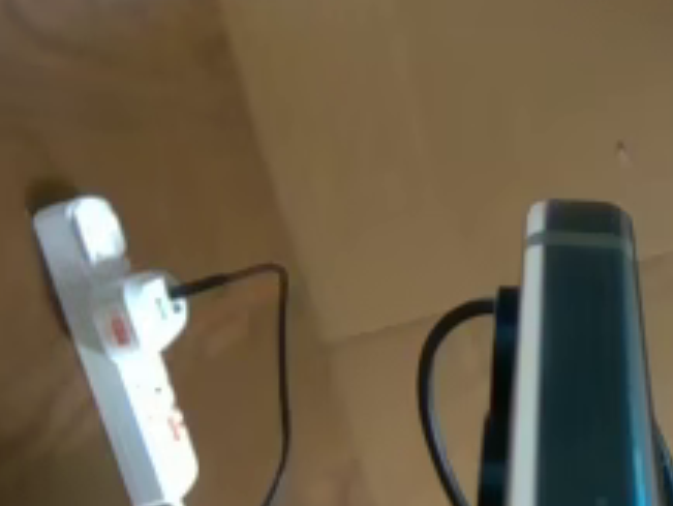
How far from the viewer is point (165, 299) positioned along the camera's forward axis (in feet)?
2.245

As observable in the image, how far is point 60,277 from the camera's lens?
685 millimetres

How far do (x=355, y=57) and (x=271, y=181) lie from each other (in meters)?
0.158

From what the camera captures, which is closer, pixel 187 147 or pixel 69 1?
pixel 69 1

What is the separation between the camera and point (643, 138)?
966 mm

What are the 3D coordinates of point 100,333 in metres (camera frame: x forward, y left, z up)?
(0.669, 0.140, -0.049)

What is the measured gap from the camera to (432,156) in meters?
1.037

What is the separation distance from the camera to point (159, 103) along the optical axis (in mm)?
905

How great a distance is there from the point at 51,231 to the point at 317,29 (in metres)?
0.457

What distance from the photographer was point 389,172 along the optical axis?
1054mm

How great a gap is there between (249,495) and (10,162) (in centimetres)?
33.0

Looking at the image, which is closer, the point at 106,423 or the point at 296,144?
the point at 106,423

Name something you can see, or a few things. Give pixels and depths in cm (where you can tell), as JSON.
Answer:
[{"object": "phone", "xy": [578, 476]}, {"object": "cardboard wall", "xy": [640, 72], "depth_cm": 95.7}, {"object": "socket", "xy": [119, 355], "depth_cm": 67.5}]

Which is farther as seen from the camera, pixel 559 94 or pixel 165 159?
pixel 559 94

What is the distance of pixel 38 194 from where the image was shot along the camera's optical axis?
705 millimetres

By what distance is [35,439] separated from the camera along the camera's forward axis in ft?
2.080

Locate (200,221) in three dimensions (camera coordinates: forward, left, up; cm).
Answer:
(91.3, 11.2, 2.7)

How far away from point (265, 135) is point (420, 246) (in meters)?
0.200
